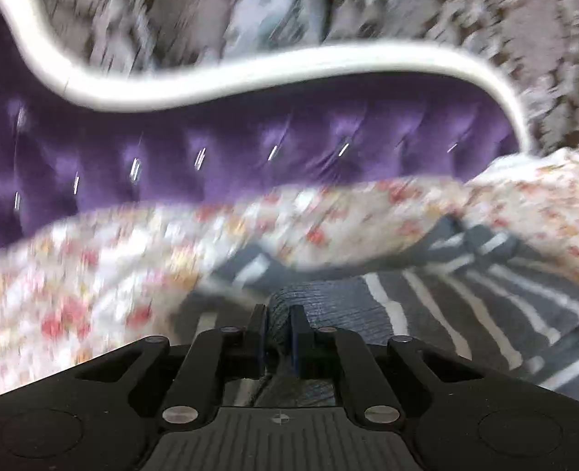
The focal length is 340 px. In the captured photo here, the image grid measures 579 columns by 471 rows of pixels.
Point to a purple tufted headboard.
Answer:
[192, 145]

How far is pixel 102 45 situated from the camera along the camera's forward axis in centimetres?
36.0

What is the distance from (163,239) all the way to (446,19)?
0.519 meters

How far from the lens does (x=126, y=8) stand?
0.358 metres

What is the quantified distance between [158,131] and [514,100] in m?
0.608

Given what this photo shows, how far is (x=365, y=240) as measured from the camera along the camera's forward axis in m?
0.328

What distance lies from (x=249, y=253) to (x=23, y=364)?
0.221 m

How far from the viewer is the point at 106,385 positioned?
0.064 meters

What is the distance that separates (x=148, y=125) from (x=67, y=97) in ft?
0.423

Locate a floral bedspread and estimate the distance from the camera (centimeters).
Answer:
(55, 288), 26.4 centimeters

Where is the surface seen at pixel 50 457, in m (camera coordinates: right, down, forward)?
(-0.041, 0.039, 0.039)

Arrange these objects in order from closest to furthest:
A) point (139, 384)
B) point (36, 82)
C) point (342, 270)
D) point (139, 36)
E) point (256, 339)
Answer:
point (139, 384), point (256, 339), point (342, 270), point (36, 82), point (139, 36)

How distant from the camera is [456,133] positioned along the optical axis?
46.9 cm

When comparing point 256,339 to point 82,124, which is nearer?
point 256,339

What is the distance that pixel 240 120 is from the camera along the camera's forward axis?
1.348ft

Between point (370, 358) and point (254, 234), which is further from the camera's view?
point (254, 234)

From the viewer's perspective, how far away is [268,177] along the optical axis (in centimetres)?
44.2

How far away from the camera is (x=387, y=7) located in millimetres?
399

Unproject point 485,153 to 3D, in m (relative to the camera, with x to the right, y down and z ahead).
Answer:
(0.327, -0.136, 0.492)
